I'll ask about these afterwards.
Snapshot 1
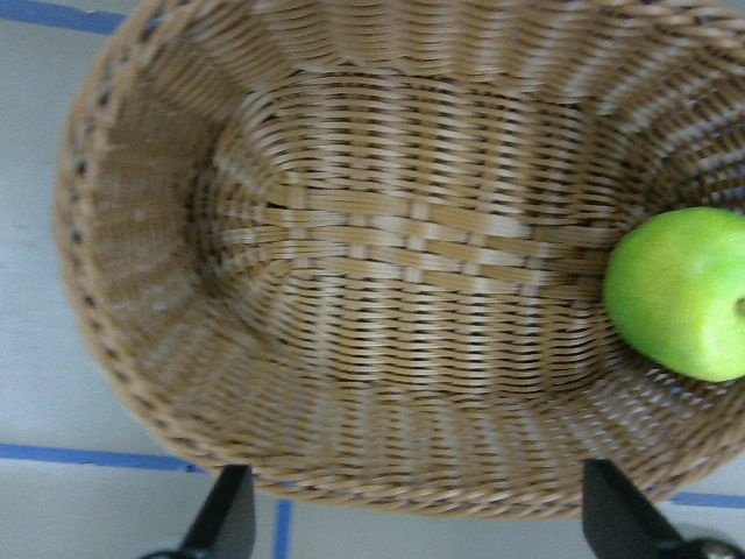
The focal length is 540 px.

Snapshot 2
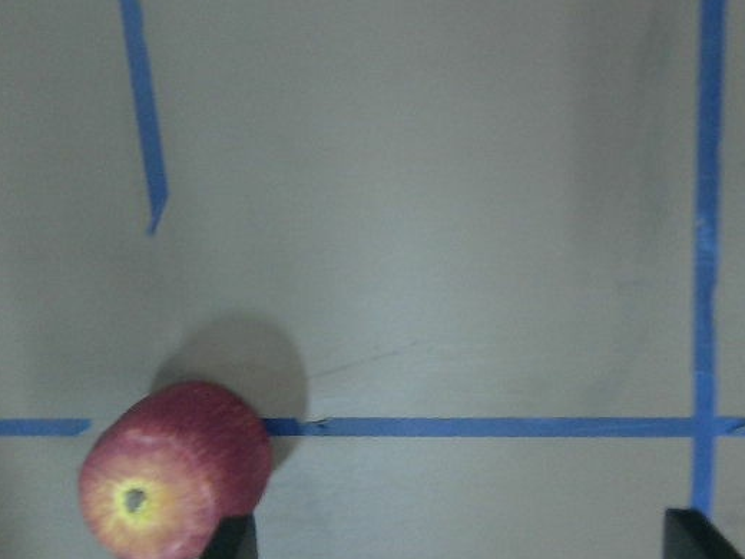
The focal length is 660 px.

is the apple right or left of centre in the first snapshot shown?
Right

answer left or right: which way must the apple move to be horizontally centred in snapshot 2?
Right

